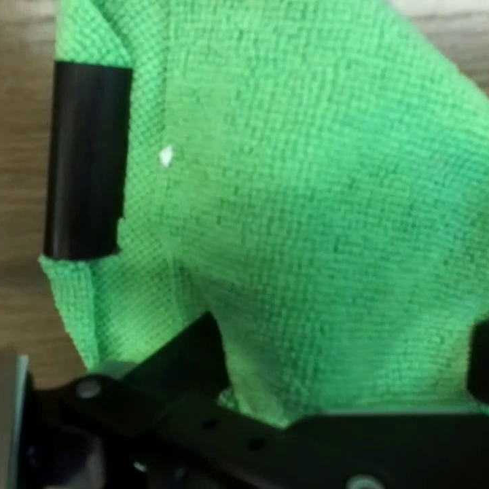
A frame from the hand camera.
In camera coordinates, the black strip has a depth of 12.5 centimetres.
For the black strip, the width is 1.9 centimetres.
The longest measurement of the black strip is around 4.9 centimetres.
